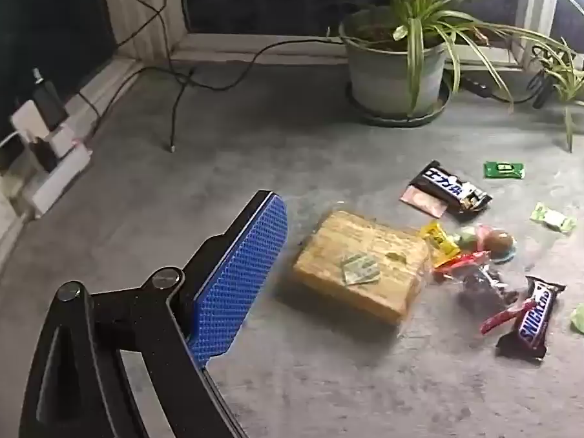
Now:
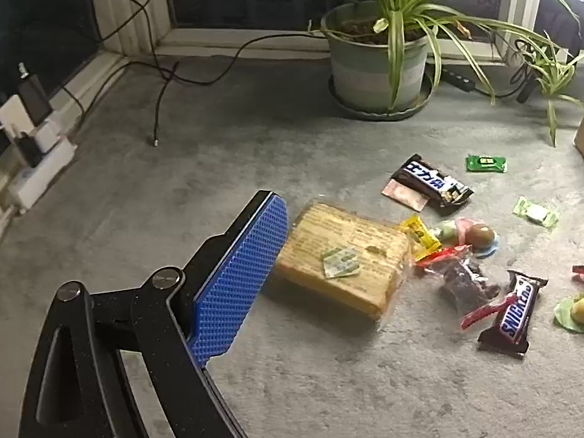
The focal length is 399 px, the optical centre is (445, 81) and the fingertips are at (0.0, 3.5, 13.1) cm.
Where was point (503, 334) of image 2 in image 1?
[521, 339]
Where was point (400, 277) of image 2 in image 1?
[420, 283]
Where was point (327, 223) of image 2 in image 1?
[347, 229]
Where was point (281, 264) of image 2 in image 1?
[300, 271]
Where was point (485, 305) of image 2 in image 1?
[504, 311]
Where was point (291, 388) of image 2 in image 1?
[309, 394]
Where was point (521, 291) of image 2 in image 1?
[539, 296]
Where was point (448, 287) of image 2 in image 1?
[467, 293]
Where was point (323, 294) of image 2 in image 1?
[343, 300]
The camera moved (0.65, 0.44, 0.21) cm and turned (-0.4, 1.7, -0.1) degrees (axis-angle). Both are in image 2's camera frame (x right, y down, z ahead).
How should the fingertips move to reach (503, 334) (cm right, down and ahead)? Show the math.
In image 1: (521, 339)
Lens distortion: too large to triangulate
Depth by eye ≈ 27.4 cm
Right of the camera ≈ 4.7 cm
Down from the camera ≈ 20.6 cm
From the fingertips = (right, down, depth) - fingertips = (4.7, 20.6, 27.4) - (0.0, 3.5, 13.1) = (4.7, 17.1, 14.3) cm
Between the fingers? no
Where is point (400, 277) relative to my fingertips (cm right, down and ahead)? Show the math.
In image 1: (420, 283)
Lens distortion: too large to triangulate
Depth by eye ≈ 31.1 cm
Right of the camera ≈ -3.8 cm
Down from the camera ≈ 16.8 cm
From the fingertips = (right, down, depth) - fingertips = (-3.8, 16.8, 31.1) - (0.0, 3.5, 13.1) = (-3.8, 13.3, 18.0) cm
Between the fingers? no
